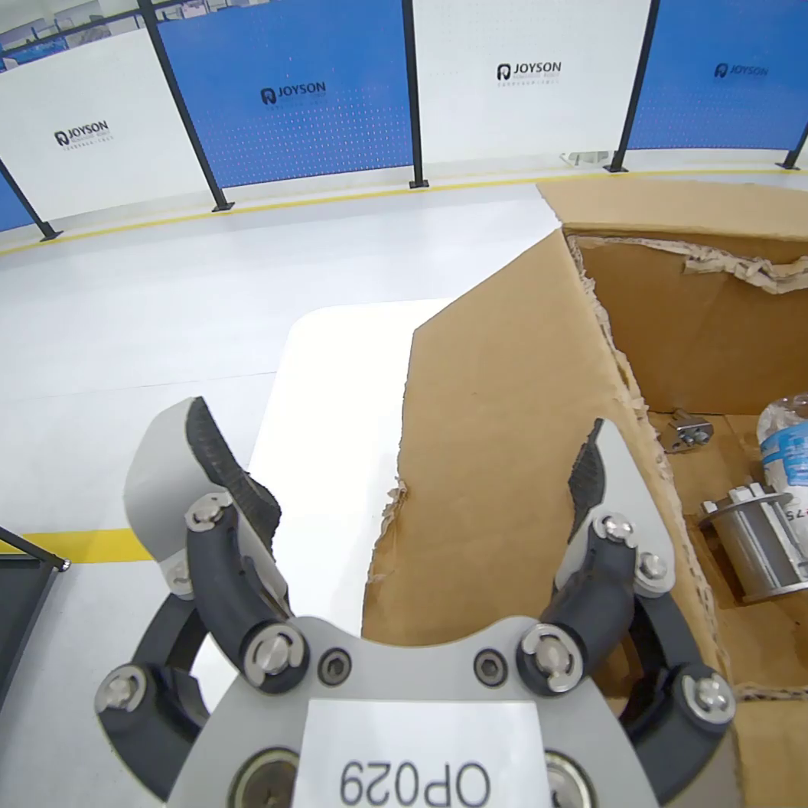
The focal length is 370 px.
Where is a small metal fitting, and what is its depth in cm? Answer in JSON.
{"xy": [684, 431], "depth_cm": 28.5}
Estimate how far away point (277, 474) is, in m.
0.300
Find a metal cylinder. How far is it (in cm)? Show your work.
Location: (760, 539)
Endpoints: (739, 486), (777, 596)
Size in pixels = √((777 − 739)² + (596 − 486)²) = 116 px
Actual size ≈ 6.6 cm
Distance from the camera = focal length × actual size ÷ size in pixels = 370 × 6.6 ÷ 116 = 21.1 cm
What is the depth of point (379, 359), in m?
0.388
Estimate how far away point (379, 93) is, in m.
2.232
